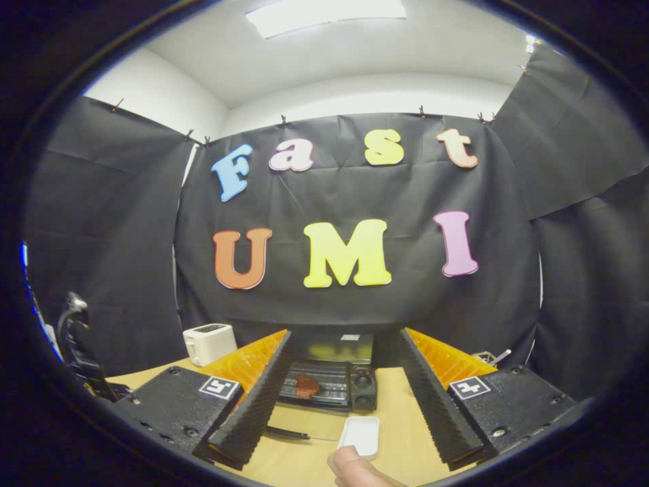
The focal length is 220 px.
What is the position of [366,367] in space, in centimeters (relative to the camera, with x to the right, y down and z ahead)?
(8.3, 29.5, 37.9)

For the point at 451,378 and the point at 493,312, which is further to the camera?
the point at 493,312

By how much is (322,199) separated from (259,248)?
0.377 metres

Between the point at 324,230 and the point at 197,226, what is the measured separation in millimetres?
692

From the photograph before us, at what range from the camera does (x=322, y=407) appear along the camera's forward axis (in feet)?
1.279

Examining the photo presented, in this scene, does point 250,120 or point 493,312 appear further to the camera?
point 250,120

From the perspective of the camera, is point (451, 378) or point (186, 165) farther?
point (186, 165)

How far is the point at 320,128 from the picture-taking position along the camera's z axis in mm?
1055

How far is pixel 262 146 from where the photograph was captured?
42.09 inches

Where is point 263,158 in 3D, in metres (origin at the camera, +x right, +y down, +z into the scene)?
(-0.331, -0.512, 1.050)

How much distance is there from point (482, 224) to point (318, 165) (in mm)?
831

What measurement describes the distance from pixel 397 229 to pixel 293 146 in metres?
0.722

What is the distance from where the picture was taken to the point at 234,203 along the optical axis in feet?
3.349

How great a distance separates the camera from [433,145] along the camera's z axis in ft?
2.939

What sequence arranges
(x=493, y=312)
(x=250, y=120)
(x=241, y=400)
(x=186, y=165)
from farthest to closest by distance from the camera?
1. (x=250, y=120)
2. (x=186, y=165)
3. (x=493, y=312)
4. (x=241, y=400)

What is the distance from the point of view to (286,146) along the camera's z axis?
1038 millimetres

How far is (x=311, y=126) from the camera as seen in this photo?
3.489 feet

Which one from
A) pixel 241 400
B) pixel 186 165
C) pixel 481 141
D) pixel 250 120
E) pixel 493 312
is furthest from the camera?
pixel 250 120

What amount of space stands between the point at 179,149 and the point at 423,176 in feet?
4.315

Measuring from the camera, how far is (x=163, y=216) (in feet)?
2.834

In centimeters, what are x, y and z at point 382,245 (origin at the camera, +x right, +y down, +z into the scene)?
(23.7, 0.8, 85.7)

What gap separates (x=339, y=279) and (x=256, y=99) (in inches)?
87.26

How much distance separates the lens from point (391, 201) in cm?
89.4
